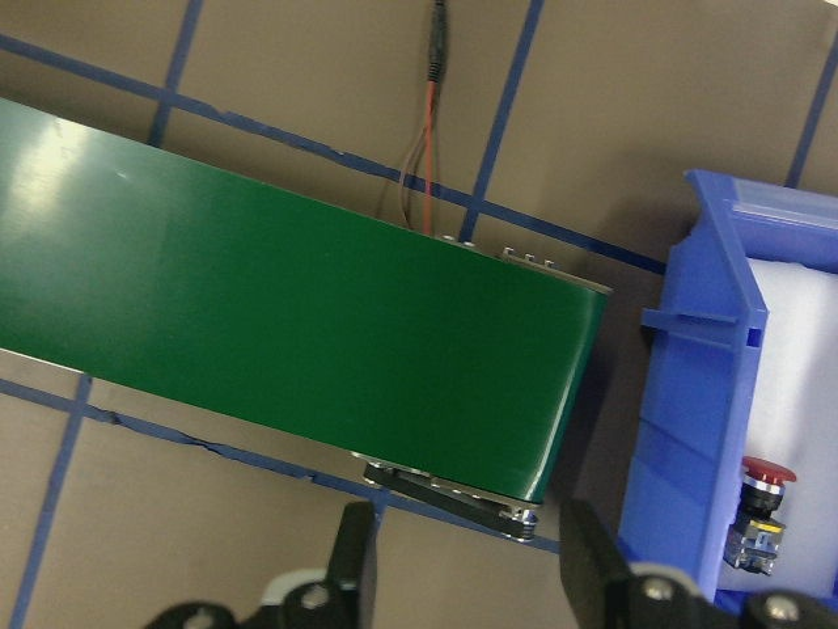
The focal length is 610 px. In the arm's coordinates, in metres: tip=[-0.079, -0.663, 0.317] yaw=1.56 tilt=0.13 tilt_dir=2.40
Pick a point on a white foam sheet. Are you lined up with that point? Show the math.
White foam sheet: at (792, 425)
Going straight down, the gripper lands at: (409, 399)
Gap right in the picture ≈ 0.296 m
Gap up in the picture ≈ -0.036 m
Picture right, in the arm's axes = (cos(yaw), sin(yaw)) = (cos(1.56), sin(1.56)) = (0.011, 1.000)
Picture up, in the arm's axes = (-sin(yaw), cos(yaw)) = (-1.000, 0.011)
Move = gap right × picture right + gap up × picture up = 0.296 × (0.011, 1.000) + (-0.036) × (-1.000, 0.011) = (0.039, 0.296) m
Goal = tip + move = (-0.079, -0.663) + (0.039, 0.296) = (-0.040, -0.367) m
Distance to move = √(0.039² + 0.296²) = 0.299 m
Lined up (within 0.02 m)? 0.299 ≥ 0.02, so no
